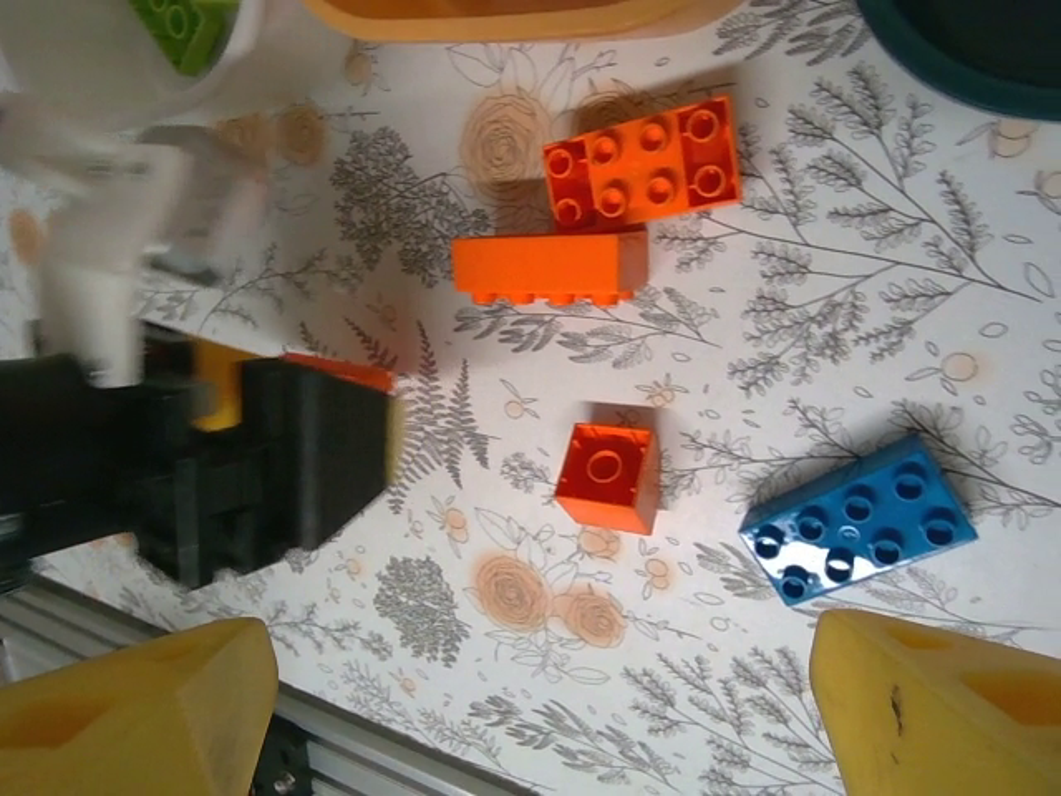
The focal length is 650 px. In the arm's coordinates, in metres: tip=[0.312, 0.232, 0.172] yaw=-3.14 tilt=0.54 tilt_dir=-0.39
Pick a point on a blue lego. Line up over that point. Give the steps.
Blue lego: at (882, 513)
Where the gripper would land: (751, 402)
Error right in the image ≈ 0.045 m
Error up in the image ≈ -0.026 m
Image right, in the arm's axes = (cos(yaw), sin(yaw)) = (cos(-3.14), sin(-3.14)) = (-1.000, -0.002)
Image up, in the arm's axes = (-sin(yaw), cos(yaw)) = (0.002, -1.000)
Move = error right * image right + error up * image up = 0.045 * (-1.000, -0.002) + (-0.026) * (0.002, -1.000) = (-0.045, 0.026) m
Target = tip + move = (0.312, 0.232) + (-0.045, 0.026) = (0.267, 0.258) m
Distance to move = sqrt((-0.045)^2 + 0.026^2) = 0.052 m
Lined up already (within 0.02 m)? 0.052 >= 0.02, so no
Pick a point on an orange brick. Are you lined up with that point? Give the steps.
Orange brick: at (561, 269)
Where the gripper would land: (751, 402)
Error right in the image ≈ -0.058 m
Error up in the image ≈ 0.047 m
Image right, in the arm's axes = (cos(yaw), sin(yaw)) = (cos(-3.14), sin(-3.14)) = (-1.000, -0.002)
Image up, in the arm's axes = (-sin(yaw), cos(yaw)) = (0.002, -1.000)
Move = error right * image right + error up * image up = -0.058 * (-1.000, -0.002) + 0.047 * (0.002, -1.000) = (0.058, -0.047) m
Target = tip + move = (0.312, 0.232) + (0.058, -0.047) = (0.370, 0.185) m
Distance to move = sqrt(0.058^2 + (-0.047)^2) = 0.075 m
Lined up (within 0.02 m)? 0.075 >= 0.02, so no
